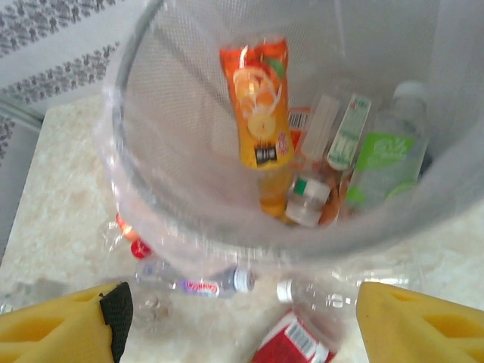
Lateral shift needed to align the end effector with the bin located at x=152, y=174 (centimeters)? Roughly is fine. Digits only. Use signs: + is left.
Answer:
+6
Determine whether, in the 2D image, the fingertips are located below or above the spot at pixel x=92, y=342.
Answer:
above
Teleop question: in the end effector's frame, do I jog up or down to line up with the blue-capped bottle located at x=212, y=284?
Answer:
down
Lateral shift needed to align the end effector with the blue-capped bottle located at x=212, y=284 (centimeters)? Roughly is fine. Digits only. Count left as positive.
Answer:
+4
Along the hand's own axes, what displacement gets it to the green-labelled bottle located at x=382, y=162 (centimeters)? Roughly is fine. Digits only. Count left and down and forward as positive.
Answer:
-13, +3, +19
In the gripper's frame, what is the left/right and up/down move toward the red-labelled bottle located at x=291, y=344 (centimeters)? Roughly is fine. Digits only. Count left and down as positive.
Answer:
-5, +22
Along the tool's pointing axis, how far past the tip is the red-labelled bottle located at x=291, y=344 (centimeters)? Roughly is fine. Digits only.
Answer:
14
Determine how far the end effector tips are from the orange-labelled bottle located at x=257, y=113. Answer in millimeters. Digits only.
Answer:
223
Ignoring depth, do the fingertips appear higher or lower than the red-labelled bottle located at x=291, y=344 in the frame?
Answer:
higher
